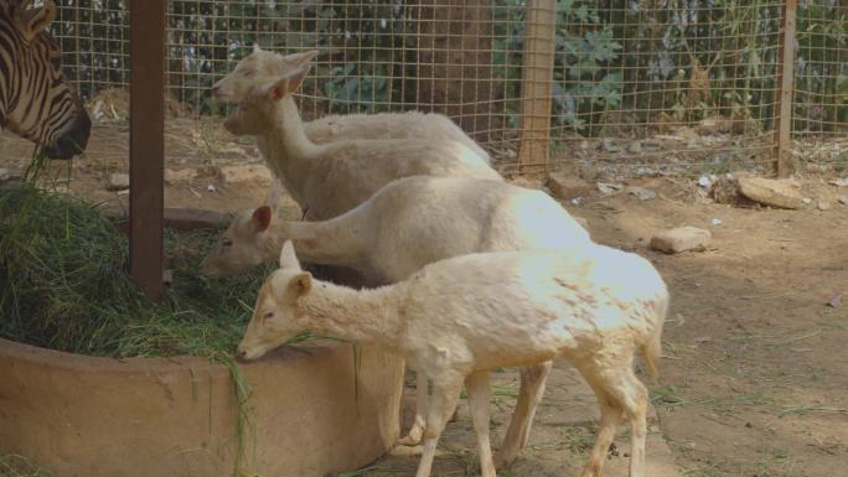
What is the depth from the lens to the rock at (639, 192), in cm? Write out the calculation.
Edge pixels: (626, 188), (656, 197)
Real span parallel to the image plane: about 29.8 cm
Span in pixels = sqrt((656 - 626)^2 + (197 - 188)^2) = 31 px
Focal length: about 1190 px
Depth = focal length * real span / span in pixels = 1190 * 29.8 / 31 = 1143.9 cm
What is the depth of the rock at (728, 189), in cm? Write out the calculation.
Edge pixels: (726, 173), (726, 204)
Real span parallel to the image plane: about 29.2 cm
Span in pixels = 204 - 173 = 31 px
Depth = focal length * real span / span in pixels = 1190 * 29.2 / 31 = 1120.9 cm
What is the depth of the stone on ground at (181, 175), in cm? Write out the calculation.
Edge pixels: (164, 176), (198, 175)
Real span parallel to the image plane: about 31.2 cm
Span in pixels = sqrt((198 - 164)^2 + (176 - 175)^2) = 34 px
Depth = focal length * real span / span in pixels = 1190 * 31.2 / 34 = 1092.0 cm
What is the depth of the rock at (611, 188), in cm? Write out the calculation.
Edge pixels: (595, 186), (623, 189)
Real span parallel to the image plane: about 26.6 cm
Span in pixels = sqrt((623 - 595)^2 + (189 - 186)^2) = 28 px
Depth = focal length * real span / span in pixels = 1190 * 26.6 / 28 = 1130.5 cm
